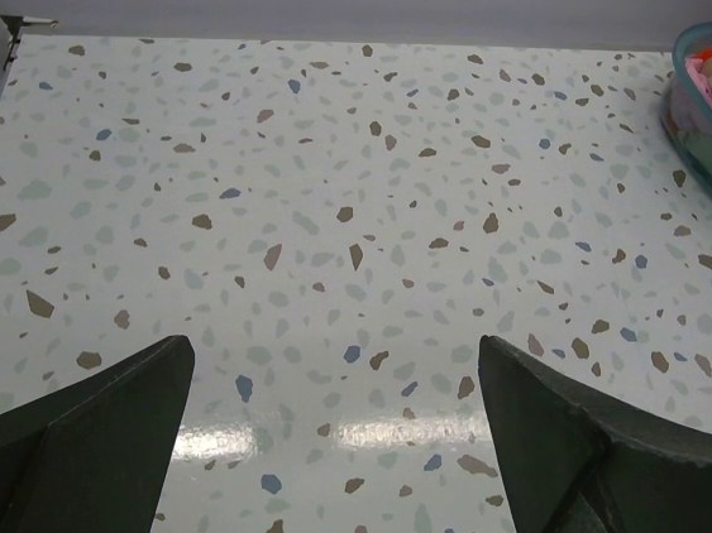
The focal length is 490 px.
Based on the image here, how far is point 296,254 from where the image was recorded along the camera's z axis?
0.441 m

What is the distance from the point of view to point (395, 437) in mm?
376

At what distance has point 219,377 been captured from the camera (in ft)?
1.269

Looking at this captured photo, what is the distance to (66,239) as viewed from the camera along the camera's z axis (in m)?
0.430

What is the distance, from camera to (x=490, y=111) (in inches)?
21.30

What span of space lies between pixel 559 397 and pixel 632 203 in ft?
1.579

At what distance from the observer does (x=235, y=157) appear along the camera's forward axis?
1.593 ft

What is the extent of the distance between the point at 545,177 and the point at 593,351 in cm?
18.6

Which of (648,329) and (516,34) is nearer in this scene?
(648,329)

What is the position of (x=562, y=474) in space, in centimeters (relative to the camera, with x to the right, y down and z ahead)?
(3.8, 3.8, 8.9)

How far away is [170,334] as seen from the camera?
399 millimetres

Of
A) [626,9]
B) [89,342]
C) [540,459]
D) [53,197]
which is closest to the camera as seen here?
[540,459]

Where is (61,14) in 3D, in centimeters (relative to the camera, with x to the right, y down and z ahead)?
(-33.8, -28.9, 56.1)

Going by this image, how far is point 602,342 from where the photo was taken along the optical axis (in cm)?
42.5

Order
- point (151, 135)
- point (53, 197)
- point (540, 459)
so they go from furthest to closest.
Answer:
point (151, 135), point (53, 197), point (540, 459)

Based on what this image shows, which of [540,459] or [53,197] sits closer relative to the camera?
[540,459]

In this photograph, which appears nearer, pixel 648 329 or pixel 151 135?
pixel 648 329

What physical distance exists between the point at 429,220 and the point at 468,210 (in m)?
0.042

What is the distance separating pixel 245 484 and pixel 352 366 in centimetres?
11.6

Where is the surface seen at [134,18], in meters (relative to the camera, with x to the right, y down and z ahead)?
(-0.255, -0.287, 0.564)

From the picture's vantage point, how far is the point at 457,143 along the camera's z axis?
20.33 inches

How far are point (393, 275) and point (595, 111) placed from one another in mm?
324

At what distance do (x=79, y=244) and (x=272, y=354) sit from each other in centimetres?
19.8
